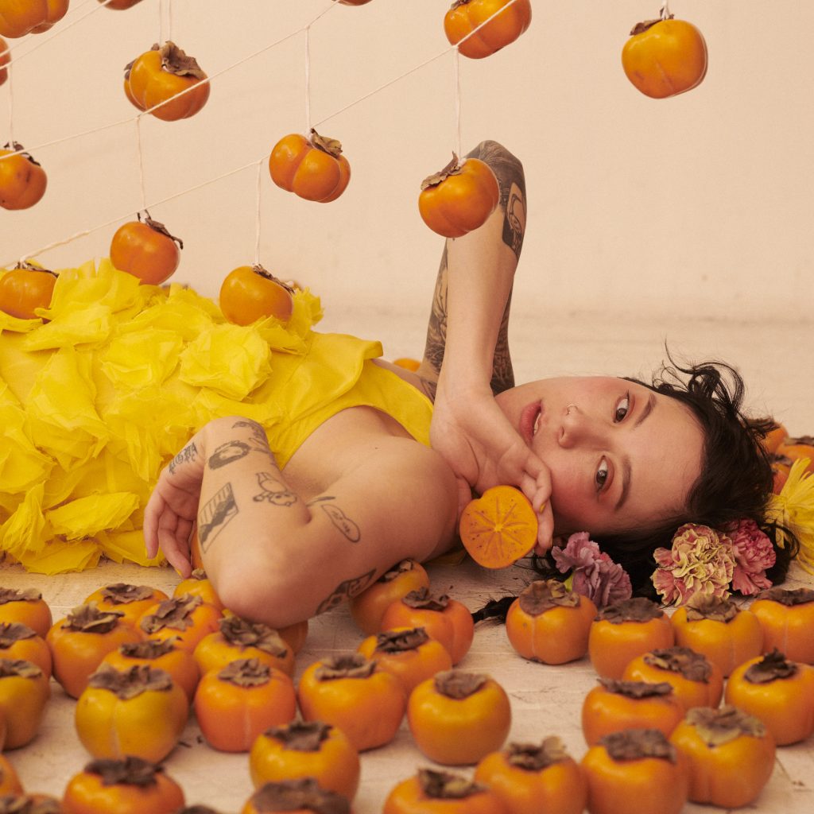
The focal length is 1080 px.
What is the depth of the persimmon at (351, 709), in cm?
113.1
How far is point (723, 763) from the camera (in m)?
1.04
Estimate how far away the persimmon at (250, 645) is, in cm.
122.9
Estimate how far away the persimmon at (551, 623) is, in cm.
140.4
